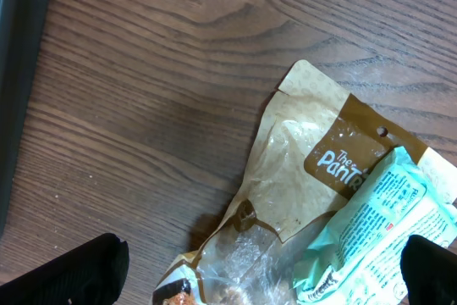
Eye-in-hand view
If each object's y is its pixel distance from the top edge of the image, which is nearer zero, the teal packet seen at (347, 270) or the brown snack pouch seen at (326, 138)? The brown snack pouch.
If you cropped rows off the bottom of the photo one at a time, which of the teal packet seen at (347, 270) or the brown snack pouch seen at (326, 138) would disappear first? The teal packet.
